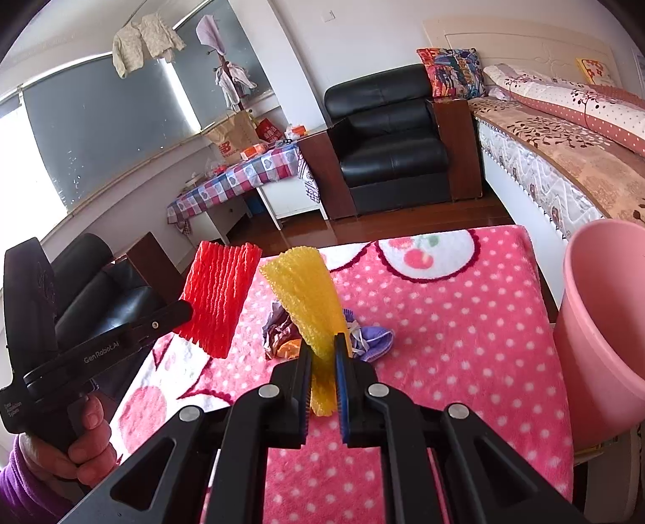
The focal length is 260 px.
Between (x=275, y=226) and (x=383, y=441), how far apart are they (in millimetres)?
1856

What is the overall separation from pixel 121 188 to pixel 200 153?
0.90m

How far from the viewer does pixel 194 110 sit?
6.503 feet

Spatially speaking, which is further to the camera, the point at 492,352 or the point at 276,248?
the point at 276,248

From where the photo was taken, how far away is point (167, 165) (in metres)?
1.79

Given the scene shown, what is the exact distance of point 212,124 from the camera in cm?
202.6

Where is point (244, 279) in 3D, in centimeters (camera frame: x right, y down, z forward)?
(-5.9, 1.3, 19.0)

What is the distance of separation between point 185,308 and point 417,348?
19.3cm

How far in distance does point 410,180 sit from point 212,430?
1323 mm

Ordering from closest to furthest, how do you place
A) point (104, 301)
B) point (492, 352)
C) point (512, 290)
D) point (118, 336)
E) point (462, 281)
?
point (118, 336) → point (492, 352) → point (512, 290) → point (462, 281) → point (104, 301)

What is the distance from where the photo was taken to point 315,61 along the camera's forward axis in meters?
1.49

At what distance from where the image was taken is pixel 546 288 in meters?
0.58

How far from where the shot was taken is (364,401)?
0.07 metres

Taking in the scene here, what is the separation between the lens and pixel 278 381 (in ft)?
0.27

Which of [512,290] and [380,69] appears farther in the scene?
[380,69]

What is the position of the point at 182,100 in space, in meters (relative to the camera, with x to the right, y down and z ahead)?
(-1.353, -1.595, 1.891)

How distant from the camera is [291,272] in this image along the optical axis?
0.431 feet

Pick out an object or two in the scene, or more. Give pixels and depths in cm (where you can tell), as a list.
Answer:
- dark sofa (103, 294): 100.8 cm
- pink bin (611, 319)
- yellow foam net (309, 298)
